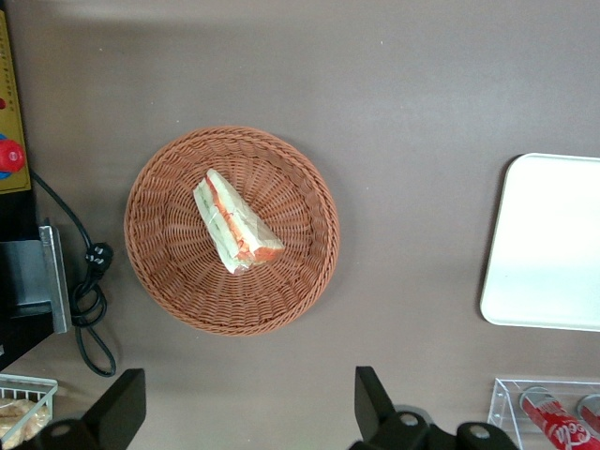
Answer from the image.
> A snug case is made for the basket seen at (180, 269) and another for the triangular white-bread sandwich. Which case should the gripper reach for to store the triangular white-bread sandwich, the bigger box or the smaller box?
the smaller box
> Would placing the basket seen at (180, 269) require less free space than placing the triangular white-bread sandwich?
no
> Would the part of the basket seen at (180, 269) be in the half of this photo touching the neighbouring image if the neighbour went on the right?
no
